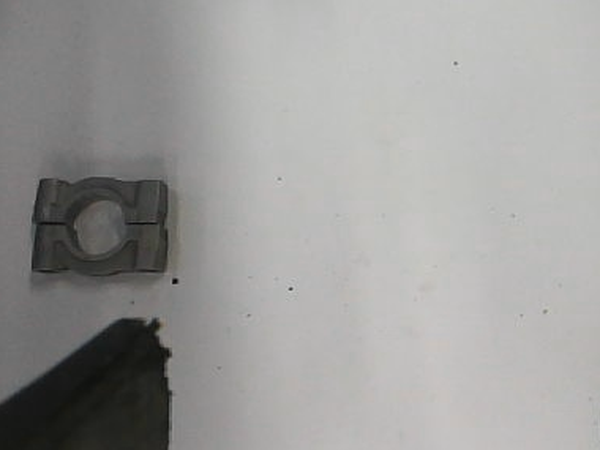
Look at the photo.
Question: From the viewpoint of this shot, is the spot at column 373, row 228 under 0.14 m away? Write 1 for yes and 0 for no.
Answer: 0

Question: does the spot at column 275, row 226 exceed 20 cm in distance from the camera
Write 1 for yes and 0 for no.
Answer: 1

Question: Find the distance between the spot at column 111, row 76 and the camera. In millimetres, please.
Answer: I'd estimate 362 mm.

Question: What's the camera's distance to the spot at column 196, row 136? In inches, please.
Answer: I'd say 13.8 in.

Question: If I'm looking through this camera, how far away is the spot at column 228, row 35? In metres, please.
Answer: It's roughly 0.360 m from the lens.

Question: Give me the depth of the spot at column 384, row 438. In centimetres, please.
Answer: Close to 31.3 cm.

